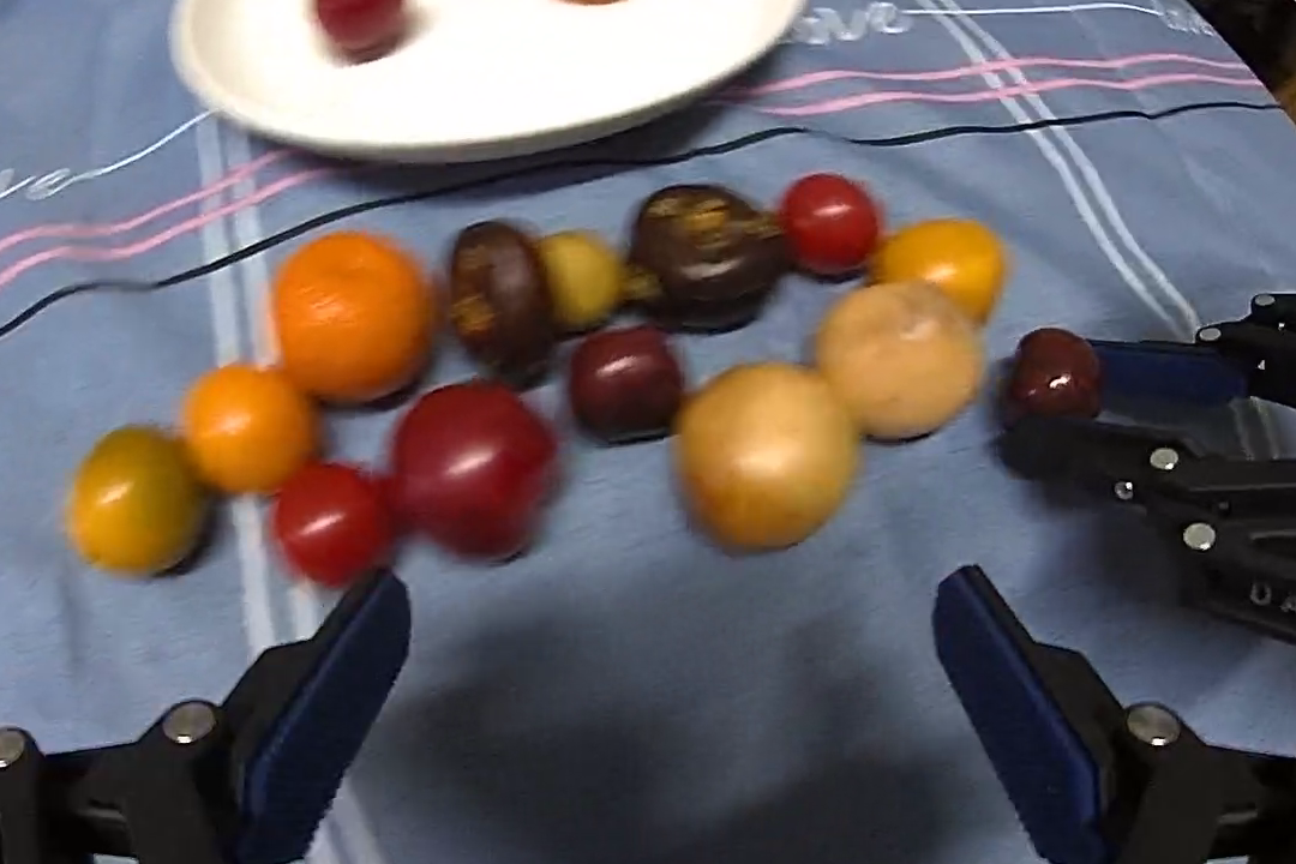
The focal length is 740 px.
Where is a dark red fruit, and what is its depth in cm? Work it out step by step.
Pixel: (473, 461)
Edge pixels: (458, 554), (484, 382)
Size in pixels = √((484 - 458)² + (554 - 382)²) = 174 px
Real size ≈ 3.9 cm
Distance from the camera = focal length · real size / size in pixels = 740 · 3.9 / 174 = 16.6 cm
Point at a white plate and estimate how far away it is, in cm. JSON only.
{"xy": [492, 71], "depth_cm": 24.7}
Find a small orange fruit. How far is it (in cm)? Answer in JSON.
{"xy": [353, 305], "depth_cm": 16.8}
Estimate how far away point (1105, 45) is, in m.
0.295
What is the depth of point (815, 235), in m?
0.208
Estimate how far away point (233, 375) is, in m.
0.162
